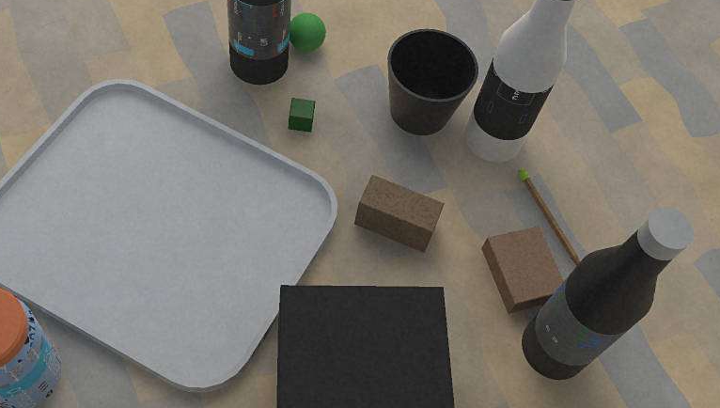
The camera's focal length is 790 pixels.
Work out how far the cup at x=429, y=76 is from the camera's viewpoint. Use mm.
about 813 mm
Is the separation between the spot at x=659, y=129 and the camera under 400 mm? True or false?
false
depth from camera for the spot at x=211, y=232
Use mm.
about 718 mm
Where along the depth axis is the block at x=301, y=115, counting from the camera? Use mm.
about 767 mm
Which sits further from the lens, the bottle at x=524, y=70 or the spot at x=14, y=306?
the bottle at x=524, y=70
Determine whether the box at x=398, y=213 is positioned at a distance of less than 500 mm from the camera. True or false?
false
So how far is the cup at x=429, y=76 from the spot at x=235, y=238? Use mm.
about 263 mm
